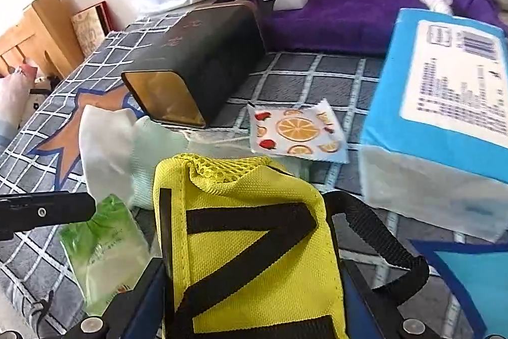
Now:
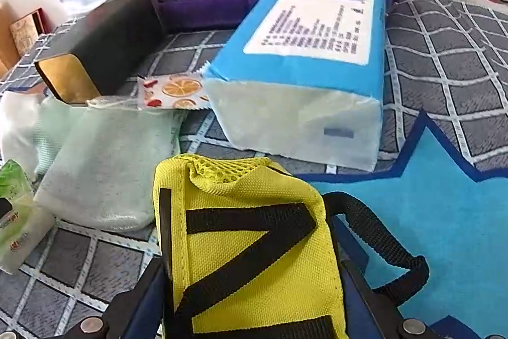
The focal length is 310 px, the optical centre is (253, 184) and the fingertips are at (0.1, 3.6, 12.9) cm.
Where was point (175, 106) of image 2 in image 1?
[290, 153]
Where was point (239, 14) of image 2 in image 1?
[351, 43]
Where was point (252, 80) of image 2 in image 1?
[418, 156]
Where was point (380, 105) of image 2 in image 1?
out of view
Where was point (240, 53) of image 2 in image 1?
[397, 117]
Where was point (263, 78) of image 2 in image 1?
[428, 156]
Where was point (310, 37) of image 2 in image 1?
[463, 107]
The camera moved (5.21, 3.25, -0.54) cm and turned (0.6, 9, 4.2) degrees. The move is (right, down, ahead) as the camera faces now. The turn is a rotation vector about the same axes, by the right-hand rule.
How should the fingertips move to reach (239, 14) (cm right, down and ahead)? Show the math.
Same point in image 1: (351, 43)
Lens distortion: too large to triangulate
Estimated depth ≈ 26.5 cm
Right of the camera ≈ -1.3 cm
Down from the camera ≈ -16.3 cm
From the fingertips = (right, down, depth) - fingertips = (-1.3, -16.3, 26.5) - (0.1, 3.6, 12.9) = (-1.4, -19.9, 13.6) cm
If I closed now, would that point be between the fingertips? no
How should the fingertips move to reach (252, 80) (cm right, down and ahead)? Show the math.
Same point in image 1: (418, 156)
Lens distortion: too large to triangulate
Estimated depth ≈ 13.9 cm
Right of the camera ≈ 0.0 cm
Down from the camera ≈ -4.9 cm
From the fingertips = (right, down, depth) - fingertips = (0.0, -4.9, 13.9) - (0.1, 3.6, 12.9) = (-0.1, -8.5, 1.0) cm
If I closed now, would that point be between the fingertips? no
